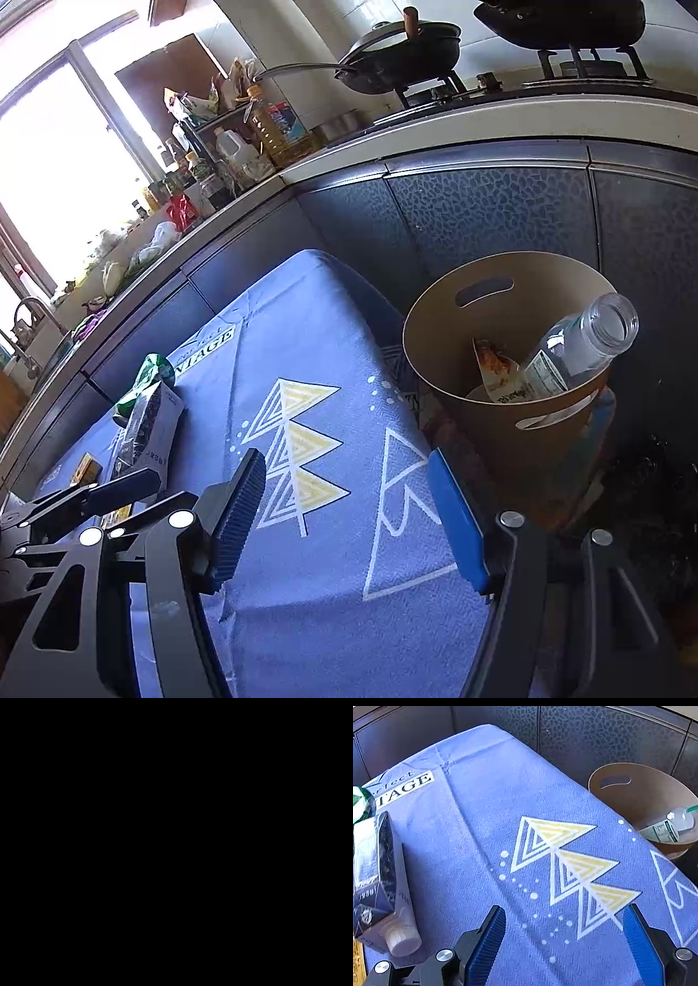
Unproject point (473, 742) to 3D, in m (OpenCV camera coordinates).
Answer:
(-0.095, -0.177, 0.364)

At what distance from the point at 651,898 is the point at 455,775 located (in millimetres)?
290

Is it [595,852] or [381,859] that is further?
[595,852]

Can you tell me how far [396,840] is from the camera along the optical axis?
20.5cm

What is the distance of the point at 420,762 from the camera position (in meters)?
0.347

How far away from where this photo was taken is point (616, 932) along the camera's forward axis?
16.9 centimetres

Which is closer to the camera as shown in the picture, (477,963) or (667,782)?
(477,963)

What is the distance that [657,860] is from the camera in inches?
7.80

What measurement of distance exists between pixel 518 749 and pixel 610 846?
0.710 ft

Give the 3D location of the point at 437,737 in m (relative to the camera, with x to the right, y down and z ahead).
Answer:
(-0.342, -0.398, 0.745)

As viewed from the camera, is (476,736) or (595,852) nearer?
(595,852)

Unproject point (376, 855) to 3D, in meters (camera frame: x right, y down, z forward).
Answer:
(-0.129, 0.007, 0.166)

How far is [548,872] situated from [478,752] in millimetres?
239

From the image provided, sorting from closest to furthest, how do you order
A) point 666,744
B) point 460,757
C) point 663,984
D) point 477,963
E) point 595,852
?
point 663,984, point 477,963, point 595,852, point 460,757, point 666,744

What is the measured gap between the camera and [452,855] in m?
0.224

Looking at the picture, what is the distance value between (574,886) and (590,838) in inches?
2.27

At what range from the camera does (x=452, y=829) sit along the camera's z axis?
0.808 feet

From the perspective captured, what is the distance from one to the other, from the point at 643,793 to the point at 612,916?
0.342 m

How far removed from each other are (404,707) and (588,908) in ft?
2.557

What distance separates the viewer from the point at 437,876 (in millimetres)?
211

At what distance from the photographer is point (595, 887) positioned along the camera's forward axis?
19.5 centimetres

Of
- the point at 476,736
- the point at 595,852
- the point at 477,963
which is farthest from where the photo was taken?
the point at 476,736

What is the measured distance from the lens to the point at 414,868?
21.8 centimetres
